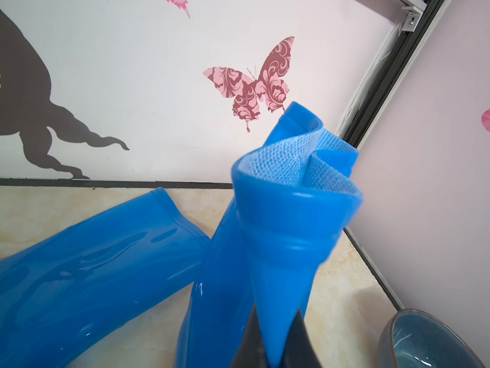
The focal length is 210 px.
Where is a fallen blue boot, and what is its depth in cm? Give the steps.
Pixel: (85, 270)
Endpoints: (60, 232), (106, 335)
Size in the image = sqrt((106 - 60)**2 + (335 - 232)**2) = 113 px
Actual size ~ 13.5 cm
Depth = focal length * actual size / size in the image = 210 * 13.5 / 113 = 25.1 cm
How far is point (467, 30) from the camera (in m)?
0.370
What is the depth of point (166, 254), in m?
0.268
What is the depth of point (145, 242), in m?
0.279
